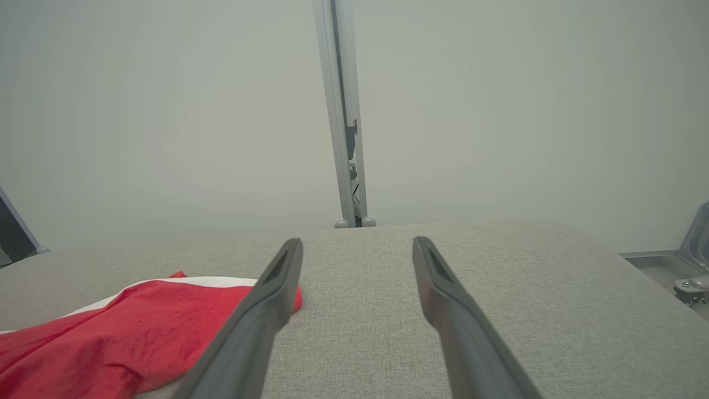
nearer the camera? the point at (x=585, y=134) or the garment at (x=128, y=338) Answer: garment at (x=128, y=338)
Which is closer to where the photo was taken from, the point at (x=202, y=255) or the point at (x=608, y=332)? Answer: point at (x=608, y=332)
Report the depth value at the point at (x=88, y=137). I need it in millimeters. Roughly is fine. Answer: 669
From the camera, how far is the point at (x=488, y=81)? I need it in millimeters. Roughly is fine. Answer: 607
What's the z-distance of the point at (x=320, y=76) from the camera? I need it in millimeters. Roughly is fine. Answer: 617
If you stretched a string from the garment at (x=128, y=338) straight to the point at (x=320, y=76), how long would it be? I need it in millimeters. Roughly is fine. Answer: 595
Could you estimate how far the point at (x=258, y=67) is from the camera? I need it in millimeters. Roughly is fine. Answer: 608
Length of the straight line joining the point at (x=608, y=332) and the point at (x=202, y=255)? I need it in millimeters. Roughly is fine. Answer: 505
